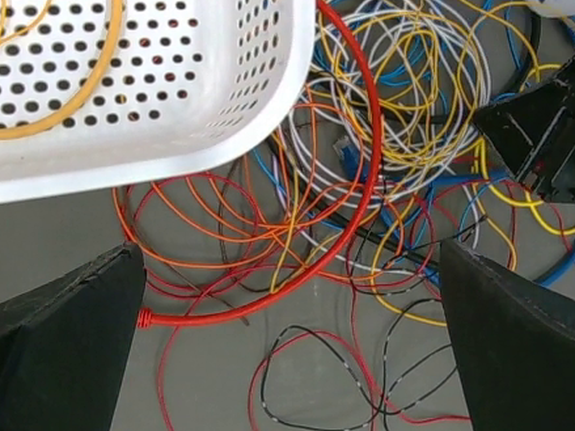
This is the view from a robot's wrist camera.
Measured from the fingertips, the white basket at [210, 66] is 19.5 centimeters away.
